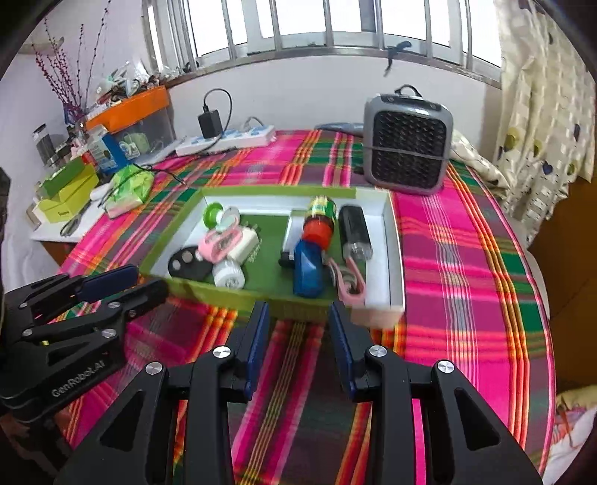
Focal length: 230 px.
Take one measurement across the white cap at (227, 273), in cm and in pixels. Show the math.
Real size ≈ 2.9 cm
Endpoints: (212, 271), (244, 276)
Size in pixels = √((244 - 212)² + (276 - 271)²) = 32 px
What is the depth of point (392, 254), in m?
0.20
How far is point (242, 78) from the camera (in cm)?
50.9
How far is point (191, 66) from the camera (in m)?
0.48
